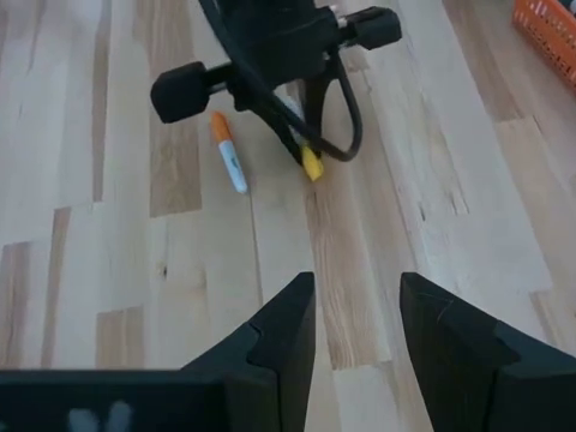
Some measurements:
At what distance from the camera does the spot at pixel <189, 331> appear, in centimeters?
Looks like 30.5 cm.

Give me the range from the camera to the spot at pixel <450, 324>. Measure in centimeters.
It's roughly 7.1 cm from the lens.

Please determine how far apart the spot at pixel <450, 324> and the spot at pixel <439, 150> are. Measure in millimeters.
About 287 mm, straight-line.

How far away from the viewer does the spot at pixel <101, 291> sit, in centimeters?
Approximately 32.8 cm.

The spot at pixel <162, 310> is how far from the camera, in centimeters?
I'd estimate 31.4 cm.

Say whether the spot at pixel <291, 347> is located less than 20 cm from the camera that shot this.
Yes

